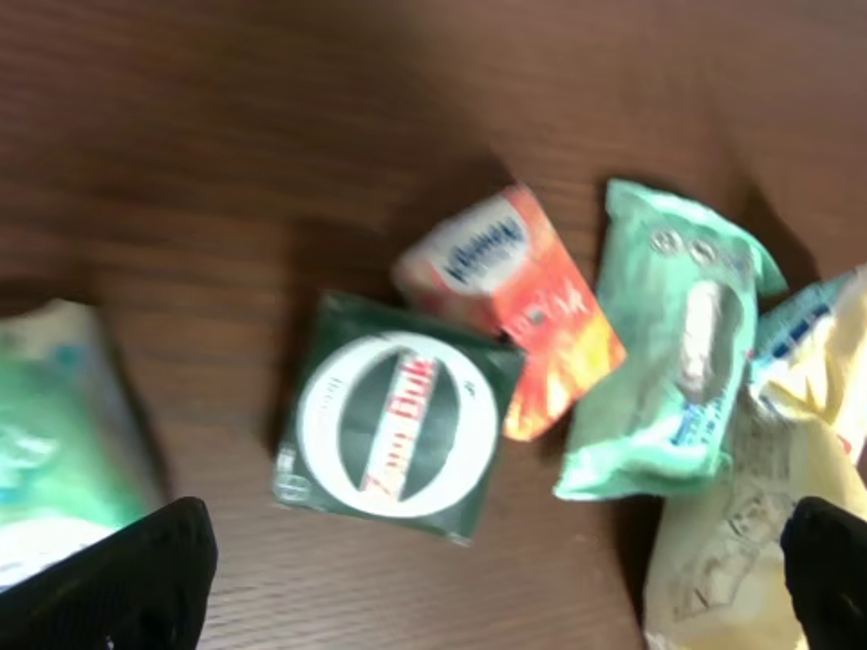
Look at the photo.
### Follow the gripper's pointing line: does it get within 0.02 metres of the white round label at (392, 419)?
No

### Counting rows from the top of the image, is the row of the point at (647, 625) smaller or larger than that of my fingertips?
Larger

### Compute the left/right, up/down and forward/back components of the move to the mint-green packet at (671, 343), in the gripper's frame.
Right by 0.063 metres / down by 0.025 metres / forward by 0.114 metres

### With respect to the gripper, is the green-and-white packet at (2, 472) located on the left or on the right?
Left

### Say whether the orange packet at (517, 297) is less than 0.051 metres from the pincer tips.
No

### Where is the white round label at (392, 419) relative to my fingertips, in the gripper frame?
Left by 0.028 metres / down by 0.024 metres / forward by 0.066 metres

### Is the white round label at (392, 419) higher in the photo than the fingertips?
Yes

